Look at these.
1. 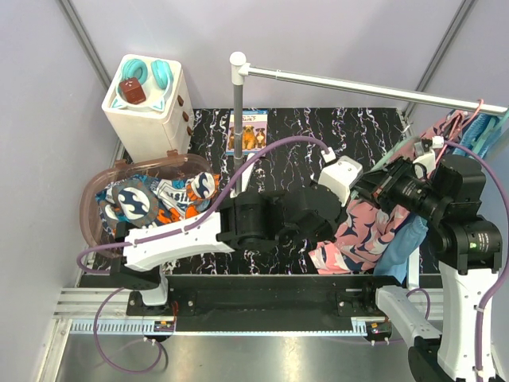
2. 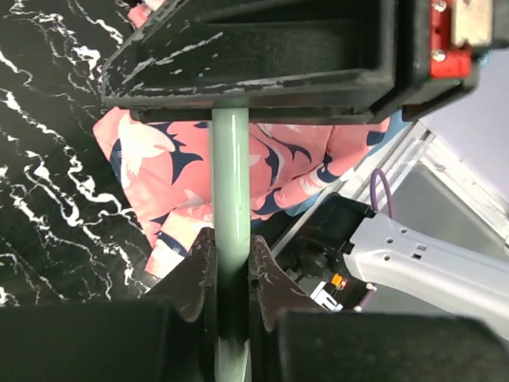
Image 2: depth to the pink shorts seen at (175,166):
20.4 inches
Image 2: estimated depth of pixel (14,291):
17.1 inches
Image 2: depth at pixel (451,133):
24.6 inches
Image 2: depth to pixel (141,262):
18.9 inches
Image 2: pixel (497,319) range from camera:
1.4 inches
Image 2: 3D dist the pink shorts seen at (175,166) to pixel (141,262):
5.4 inches
